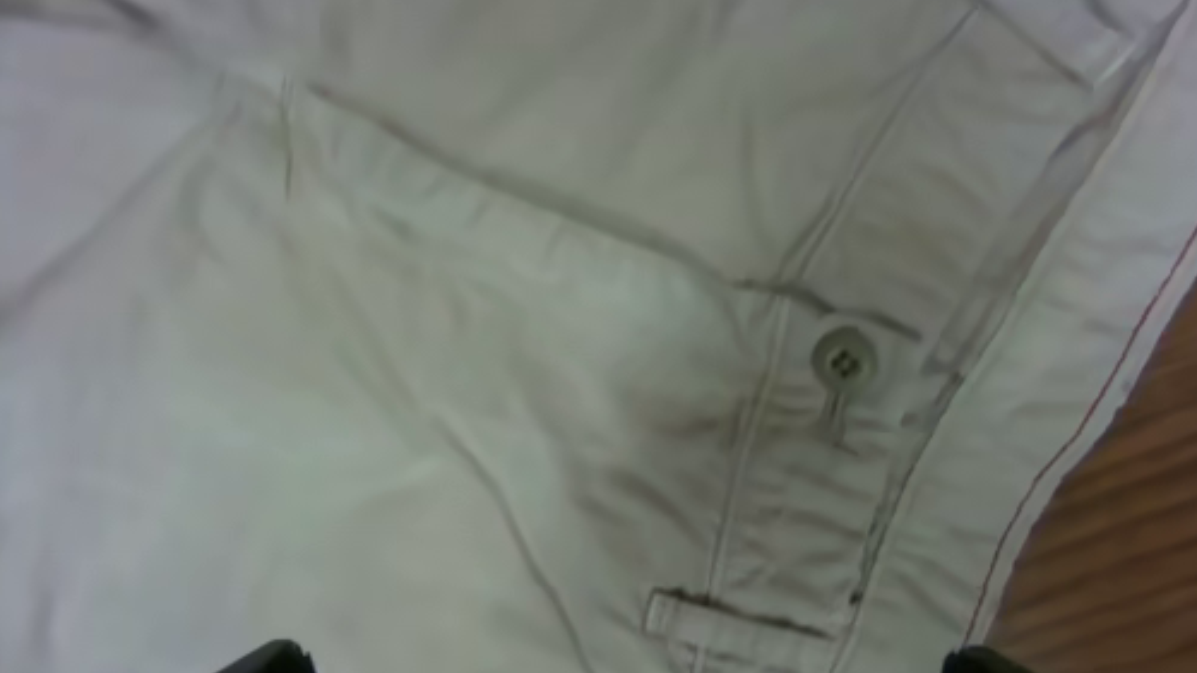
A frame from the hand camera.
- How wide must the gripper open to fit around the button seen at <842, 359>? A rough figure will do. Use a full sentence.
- The button seen at <842, 359> is approximately 19 mm in width.
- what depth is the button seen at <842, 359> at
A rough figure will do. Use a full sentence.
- The button seen at <842, 359> appears at a camera distance of 225 mm.
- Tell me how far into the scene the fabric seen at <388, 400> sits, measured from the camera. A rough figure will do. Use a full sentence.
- By my estimate, the fabric seen at <388, 400> is 248 mm from the camera.
